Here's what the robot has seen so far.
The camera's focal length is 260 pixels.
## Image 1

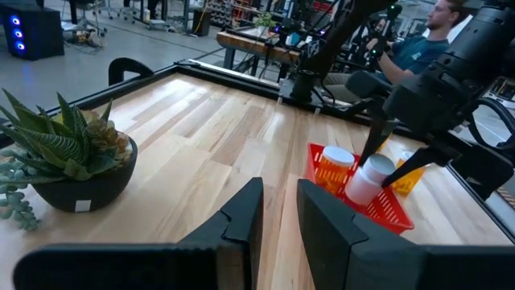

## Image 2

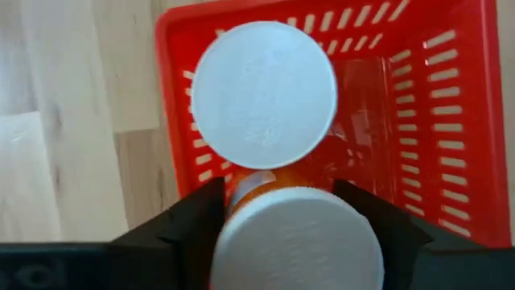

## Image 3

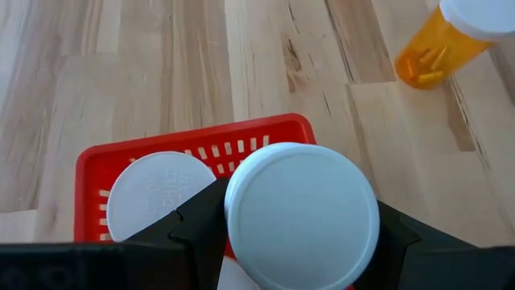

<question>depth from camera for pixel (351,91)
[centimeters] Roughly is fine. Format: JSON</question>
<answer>{"result_cm": 20}</answer>
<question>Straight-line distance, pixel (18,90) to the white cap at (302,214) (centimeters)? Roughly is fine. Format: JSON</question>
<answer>{"result_cm": 24}</answer>
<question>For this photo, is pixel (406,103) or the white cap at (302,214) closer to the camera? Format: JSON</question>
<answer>{"result": "white cap at (302,214)"}</answer>
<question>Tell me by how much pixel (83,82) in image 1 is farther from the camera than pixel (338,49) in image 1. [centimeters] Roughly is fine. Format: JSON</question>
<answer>{"result_cm": 196}</answer>
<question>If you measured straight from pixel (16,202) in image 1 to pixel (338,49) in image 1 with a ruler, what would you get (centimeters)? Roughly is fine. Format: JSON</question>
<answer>{"result_cm": 61}</answer>
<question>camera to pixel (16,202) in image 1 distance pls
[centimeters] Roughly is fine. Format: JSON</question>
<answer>{"result_cm": 22}</answer>
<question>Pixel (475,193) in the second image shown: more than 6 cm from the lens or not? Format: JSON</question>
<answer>{"result": true}</answer>
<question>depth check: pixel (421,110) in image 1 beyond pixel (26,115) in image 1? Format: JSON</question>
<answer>{"result": true}</answer>
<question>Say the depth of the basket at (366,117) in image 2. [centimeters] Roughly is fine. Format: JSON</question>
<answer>{"result_cm": 14}</answer>
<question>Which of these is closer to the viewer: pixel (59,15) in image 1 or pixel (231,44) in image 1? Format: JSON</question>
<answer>{"result": "pixel (231,44) in image 1"}</answer>
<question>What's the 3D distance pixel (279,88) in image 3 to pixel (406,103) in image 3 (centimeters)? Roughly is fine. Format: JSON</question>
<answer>{"result_cm": 10}</answer>
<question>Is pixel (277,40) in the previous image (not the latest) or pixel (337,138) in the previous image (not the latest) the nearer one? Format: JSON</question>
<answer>{"result": "pixel (277,40) in the previous image (not the latest)"}</answer>
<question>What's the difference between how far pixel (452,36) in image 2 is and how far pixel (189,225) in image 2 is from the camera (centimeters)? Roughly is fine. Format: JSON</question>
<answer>{"result_cm": 4}</answer>
